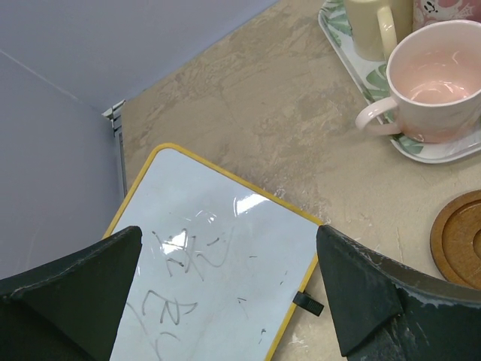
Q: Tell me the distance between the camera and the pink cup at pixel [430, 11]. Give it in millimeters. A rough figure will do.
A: 270
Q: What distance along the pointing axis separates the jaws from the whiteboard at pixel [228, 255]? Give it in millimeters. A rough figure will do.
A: 70
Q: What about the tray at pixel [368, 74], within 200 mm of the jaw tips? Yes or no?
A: no
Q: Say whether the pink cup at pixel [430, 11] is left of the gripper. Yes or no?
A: no
